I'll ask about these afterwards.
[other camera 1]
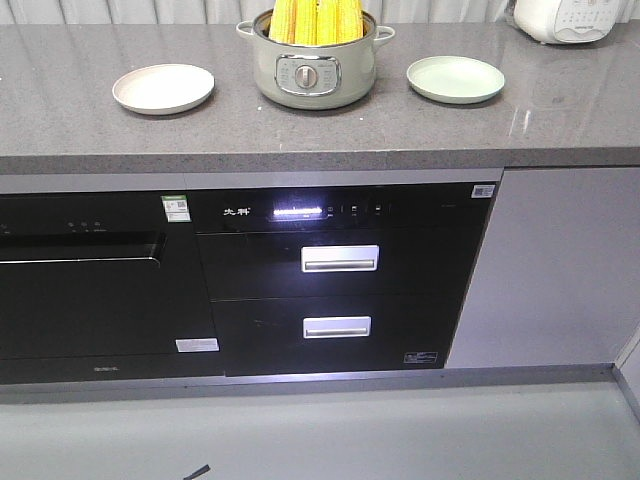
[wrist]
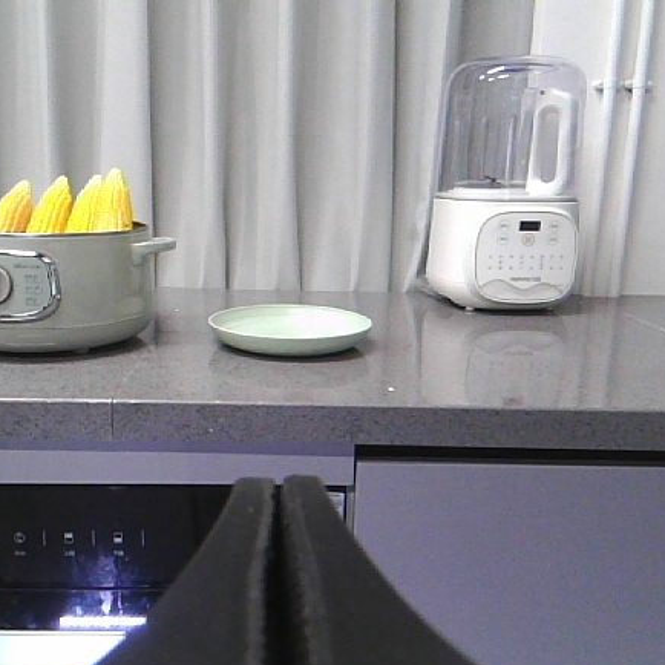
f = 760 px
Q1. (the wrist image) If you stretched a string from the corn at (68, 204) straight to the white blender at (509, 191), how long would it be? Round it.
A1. 25 inches

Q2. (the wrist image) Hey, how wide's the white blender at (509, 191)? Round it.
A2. 9 inches

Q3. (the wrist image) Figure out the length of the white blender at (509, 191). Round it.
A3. 14 inches

